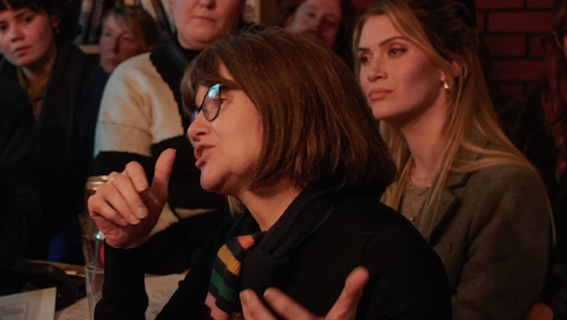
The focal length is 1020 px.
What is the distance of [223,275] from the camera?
1.67 metres

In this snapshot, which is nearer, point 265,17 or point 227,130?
point 227,130

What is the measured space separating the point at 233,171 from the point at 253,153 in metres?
0.05

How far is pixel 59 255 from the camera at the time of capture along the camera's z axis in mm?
3370

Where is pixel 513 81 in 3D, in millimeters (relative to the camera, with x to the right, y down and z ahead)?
(1005, -343, 4698)

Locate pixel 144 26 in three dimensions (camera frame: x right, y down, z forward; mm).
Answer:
(-566, -543, 4107)

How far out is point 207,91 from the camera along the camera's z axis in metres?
1.76

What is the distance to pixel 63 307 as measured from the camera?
7.76ft

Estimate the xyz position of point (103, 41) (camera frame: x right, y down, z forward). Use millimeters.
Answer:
(-740, -490, 4149)

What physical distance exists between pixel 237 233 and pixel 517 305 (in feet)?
2.02

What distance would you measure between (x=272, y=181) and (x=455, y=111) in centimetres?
74

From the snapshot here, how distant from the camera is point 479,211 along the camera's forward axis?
216 cm

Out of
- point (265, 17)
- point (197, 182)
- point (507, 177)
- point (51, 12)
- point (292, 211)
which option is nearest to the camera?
point (292, 211)

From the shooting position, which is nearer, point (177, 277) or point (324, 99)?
point (324, 99)

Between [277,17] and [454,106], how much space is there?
1.84m

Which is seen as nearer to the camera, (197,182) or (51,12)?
(197,182)

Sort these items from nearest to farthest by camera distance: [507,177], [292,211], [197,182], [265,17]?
1. [292,211]
2. [507,177]
3. [197,182]
4. [265,17]

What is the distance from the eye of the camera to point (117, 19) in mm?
4098

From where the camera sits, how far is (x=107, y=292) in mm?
1786

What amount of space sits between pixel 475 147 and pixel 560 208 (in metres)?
1.12

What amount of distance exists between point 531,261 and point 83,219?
953 millimetres

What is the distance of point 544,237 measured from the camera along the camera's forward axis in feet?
7.09

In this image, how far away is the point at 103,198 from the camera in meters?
1.69
